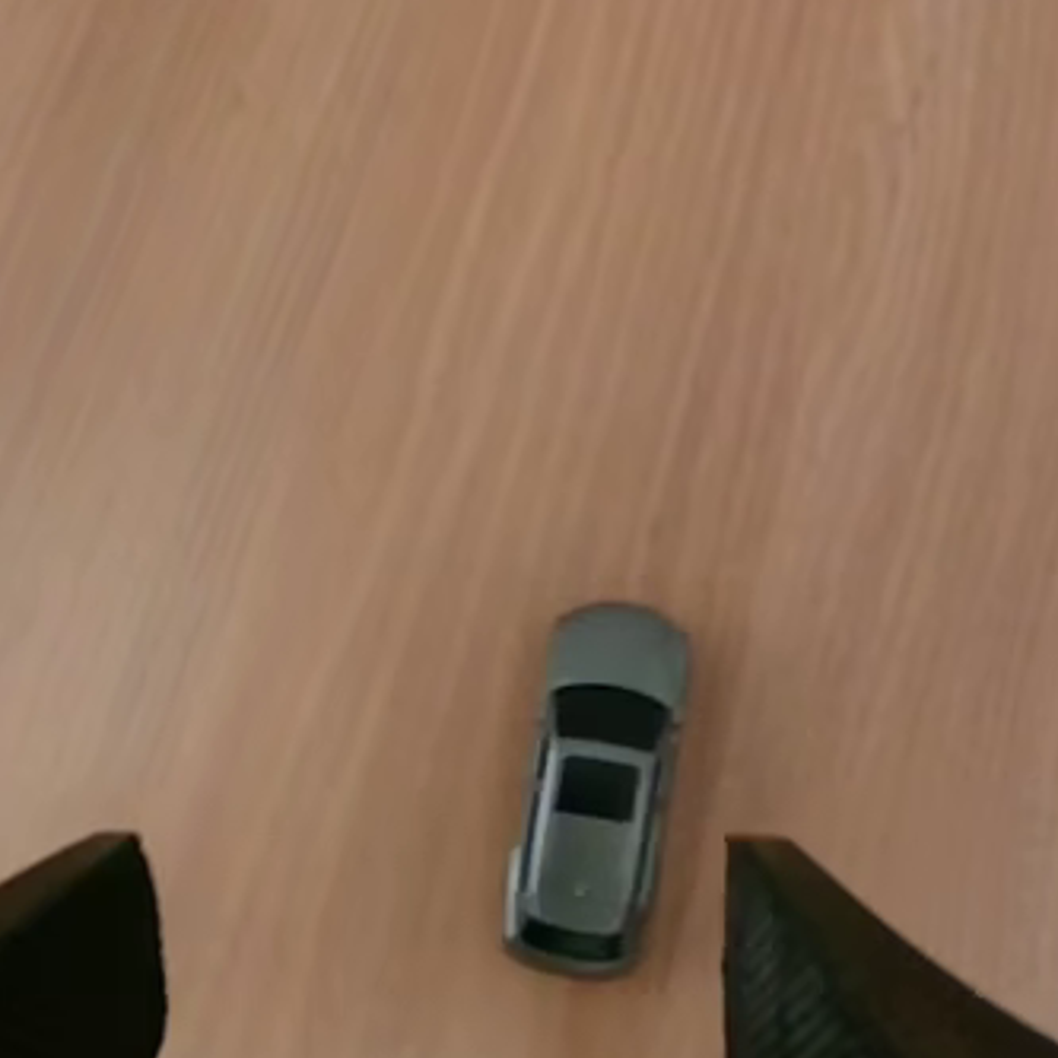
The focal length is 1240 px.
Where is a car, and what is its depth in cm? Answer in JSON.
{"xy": [617, 662], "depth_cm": 22.7}
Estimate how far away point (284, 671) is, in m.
0.25
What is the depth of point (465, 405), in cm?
25.9
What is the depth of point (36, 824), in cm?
24.1
